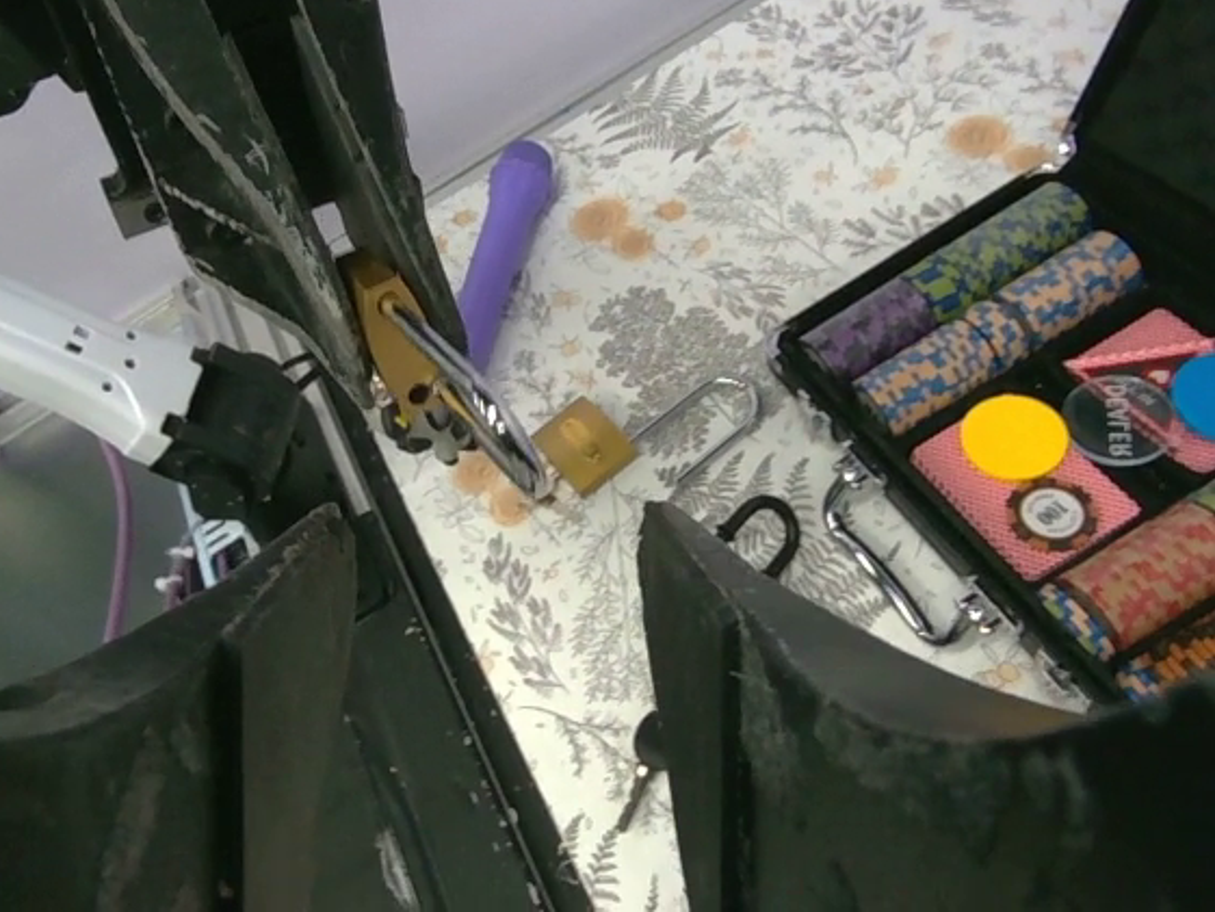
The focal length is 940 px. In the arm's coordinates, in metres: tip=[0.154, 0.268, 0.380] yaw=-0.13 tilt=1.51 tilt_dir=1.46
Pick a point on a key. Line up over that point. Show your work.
Key: pixel (629, 813)
Spot straight below the gripper: (787, 888)
Offset right in the image ~ -0.072 m
Offset up in the image ~ 0.038 m
Image right, in the arm's axes = (cos(yaw), sin(yaw)) = (cos(-0.13), sin(-0.13)) = (0.992, -0.130)
Image up, in the arm's axes = (-sin(yaw), cos(yaw)) = (0.130, 0.992)
Move = offset right * image right + offset up * image up = -0.072 * (0.992, -0.130) + 0.038 * (0.130, 0.992) = (-0.066, 0.047) m
Goal = tip + move = (0.154, 0.268) + (-0.066, 0.047) = (0.088, 0.315) m
Distance to move = sqrt((-0.066)**2 + 0.047**2) = 0.081 m
Lined up to begin with (within 0.02 m)? 0.081 >= 0.02, so no
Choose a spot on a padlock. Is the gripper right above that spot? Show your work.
Padlock: pixel (583, 445)
Spot straight below the gripper: (787, 888)
Offset right in the image ~ -0.080 m
Offset up in the image ~ 0.255 m
Image right, in the arm's axes = (cos(yaw), sin(yaw)) = (cos(-0.13), sin(-0.13)) = (0.992, -0.130)
Image up, in the arm's axes = (-sin(yaw), cos(yaw)) = (0.130, 0.992)
Move = offset right * image right + offset up * image up = -0.080 * (0.992, -0.130) + 0.255 * (0.130, 0.992) = (-0.046, 0.263) m
Goal = tip + move = (0.154, 0.268) + (-0.046, 0.263) = (0.108, 0.531) m
Distance to move = sqrt((-0.046)**2 + 0.263**2) = 0.267 m
Lined up (within 0.02 m)? 0.267 >= 0.02, so no
